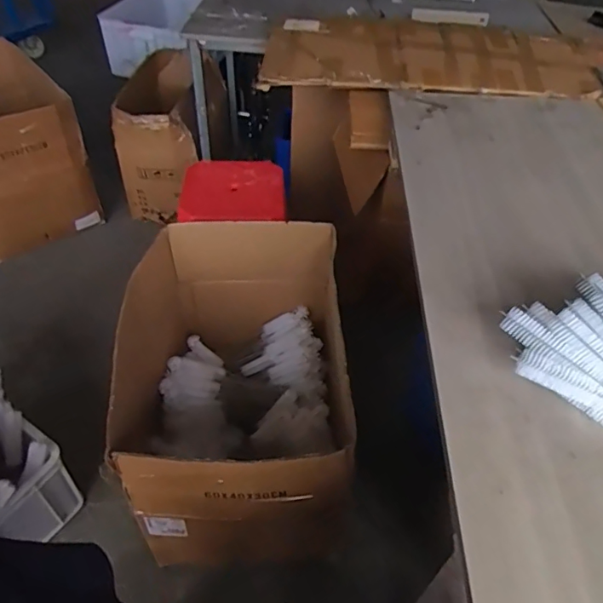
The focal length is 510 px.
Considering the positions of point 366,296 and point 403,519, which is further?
point 366,296

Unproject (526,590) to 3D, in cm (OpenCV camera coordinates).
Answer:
(21.5, 27.6, 48.3)

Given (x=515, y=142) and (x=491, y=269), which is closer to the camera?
(x=491, y=269)

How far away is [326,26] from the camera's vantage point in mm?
1438

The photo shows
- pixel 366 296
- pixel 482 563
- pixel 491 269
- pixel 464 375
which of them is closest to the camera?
pixel 482 563

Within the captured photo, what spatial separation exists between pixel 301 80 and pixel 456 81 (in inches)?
15.35

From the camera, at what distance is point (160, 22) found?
2238mm

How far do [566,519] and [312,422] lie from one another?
0.68 meters

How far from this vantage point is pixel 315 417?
116.0 cm

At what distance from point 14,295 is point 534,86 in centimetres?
166.8

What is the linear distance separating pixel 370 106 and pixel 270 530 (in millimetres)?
1037

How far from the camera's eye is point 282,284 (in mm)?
1397

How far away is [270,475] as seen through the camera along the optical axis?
0.82 meters

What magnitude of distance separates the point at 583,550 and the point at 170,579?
90.5cm

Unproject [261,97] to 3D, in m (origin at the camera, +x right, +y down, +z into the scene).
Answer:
(-0.162, -0.819, 2.032)

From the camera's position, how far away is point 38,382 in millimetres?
1501

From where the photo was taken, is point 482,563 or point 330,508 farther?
point 330,508

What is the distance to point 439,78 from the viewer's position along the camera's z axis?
50.91 inches

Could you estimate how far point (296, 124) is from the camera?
4.995 feet

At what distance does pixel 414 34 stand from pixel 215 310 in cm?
95.7

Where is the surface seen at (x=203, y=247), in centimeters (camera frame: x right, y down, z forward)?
(-24.1, -13.4, 125.0)

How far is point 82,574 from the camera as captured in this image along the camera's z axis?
0.36 metres

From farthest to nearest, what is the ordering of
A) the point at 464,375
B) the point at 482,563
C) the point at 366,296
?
1. the point at 366,296
2. the point at 464,375
3. the point at 482,563
